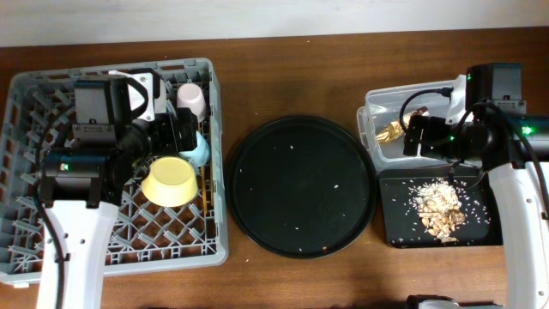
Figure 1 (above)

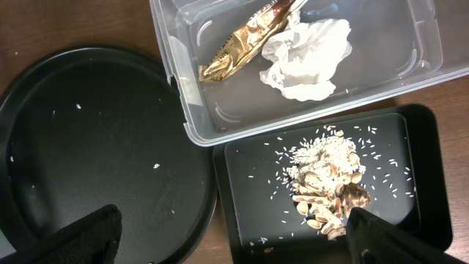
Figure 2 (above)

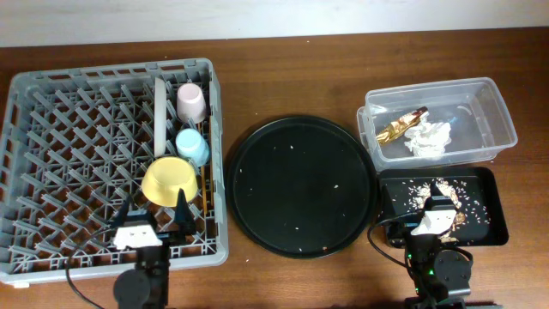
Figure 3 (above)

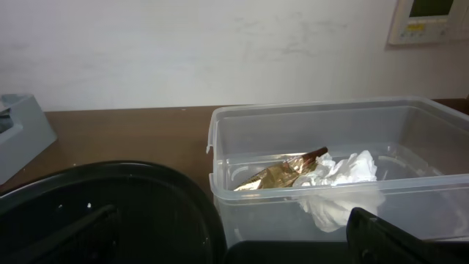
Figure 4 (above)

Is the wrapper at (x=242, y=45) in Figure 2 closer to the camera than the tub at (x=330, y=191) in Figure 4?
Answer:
No.
